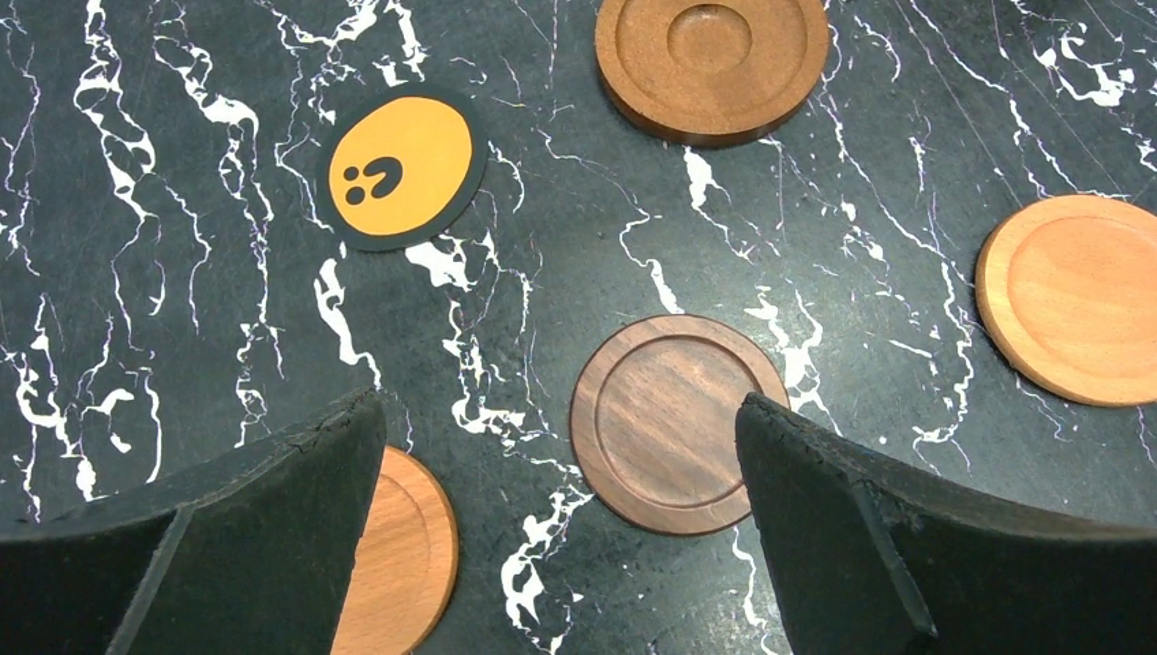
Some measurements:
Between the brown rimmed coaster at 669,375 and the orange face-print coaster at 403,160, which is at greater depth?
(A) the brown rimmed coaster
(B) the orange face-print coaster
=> B
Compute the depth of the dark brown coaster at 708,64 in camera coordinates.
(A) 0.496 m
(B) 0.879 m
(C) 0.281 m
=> C
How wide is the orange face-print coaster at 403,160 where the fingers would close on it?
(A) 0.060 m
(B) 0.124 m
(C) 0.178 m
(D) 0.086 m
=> D
